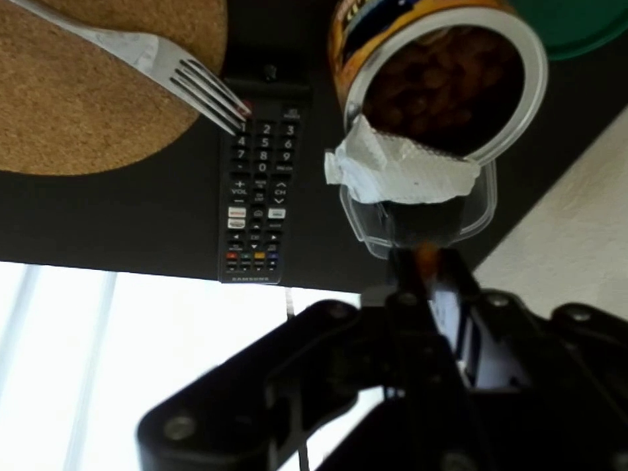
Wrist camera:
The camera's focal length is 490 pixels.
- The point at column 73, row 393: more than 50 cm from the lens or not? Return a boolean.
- True
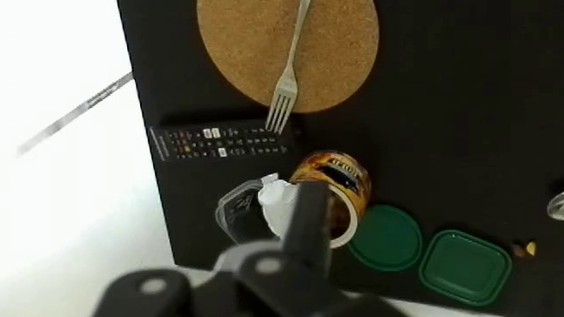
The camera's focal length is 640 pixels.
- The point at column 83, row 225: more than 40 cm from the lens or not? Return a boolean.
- True
